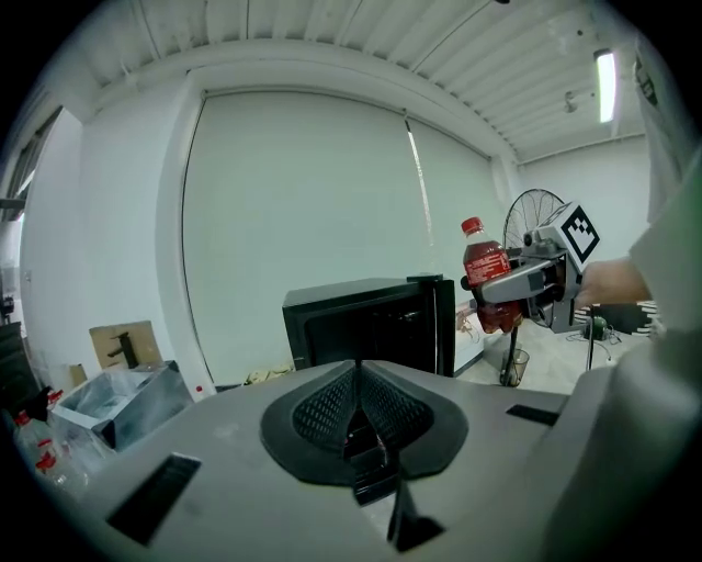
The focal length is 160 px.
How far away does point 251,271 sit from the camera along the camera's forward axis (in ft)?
2.717

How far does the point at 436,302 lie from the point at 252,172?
112.0 centimetres

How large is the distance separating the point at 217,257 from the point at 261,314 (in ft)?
1.319

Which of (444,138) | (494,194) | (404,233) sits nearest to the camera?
(404,233)

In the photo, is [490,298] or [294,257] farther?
[294,257]

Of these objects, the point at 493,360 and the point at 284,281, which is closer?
the point at 284,281

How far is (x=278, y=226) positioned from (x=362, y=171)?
0.685m

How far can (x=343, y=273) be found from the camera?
3.354 ft

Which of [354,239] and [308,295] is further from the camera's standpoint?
[354,239]

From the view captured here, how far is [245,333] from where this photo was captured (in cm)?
82.5

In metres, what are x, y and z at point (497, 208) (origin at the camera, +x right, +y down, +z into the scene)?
(2.026, -1.004, 1.779)

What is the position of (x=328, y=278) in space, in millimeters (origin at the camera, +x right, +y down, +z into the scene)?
(-147, -7, 989)

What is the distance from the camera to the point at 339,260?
100.6 centimetres

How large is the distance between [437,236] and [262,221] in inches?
51.70

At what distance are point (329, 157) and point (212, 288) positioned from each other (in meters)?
1.071

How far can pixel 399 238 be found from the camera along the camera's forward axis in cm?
116.1

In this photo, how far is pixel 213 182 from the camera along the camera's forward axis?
70.3cm

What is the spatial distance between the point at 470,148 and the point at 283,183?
2352 mm

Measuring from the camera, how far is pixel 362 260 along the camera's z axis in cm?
106.3

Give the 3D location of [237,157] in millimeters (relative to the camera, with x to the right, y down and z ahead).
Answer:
(-691, -731, 737)

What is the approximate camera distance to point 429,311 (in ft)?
1.351

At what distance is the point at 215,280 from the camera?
75.6 cm

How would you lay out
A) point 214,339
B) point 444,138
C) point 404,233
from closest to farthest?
1. point 214,339
2. point 404,233
3. point 444,138
